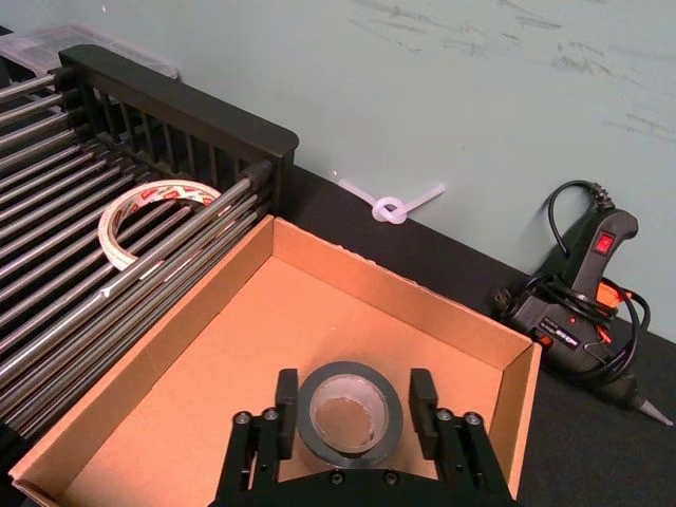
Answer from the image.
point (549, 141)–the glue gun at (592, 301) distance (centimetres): 11
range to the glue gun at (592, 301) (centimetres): 26
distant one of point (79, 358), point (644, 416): point (644, 416)
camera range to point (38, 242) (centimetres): 30
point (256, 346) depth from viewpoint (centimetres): 27
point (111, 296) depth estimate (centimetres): 20
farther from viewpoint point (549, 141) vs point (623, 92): point (549, 141)
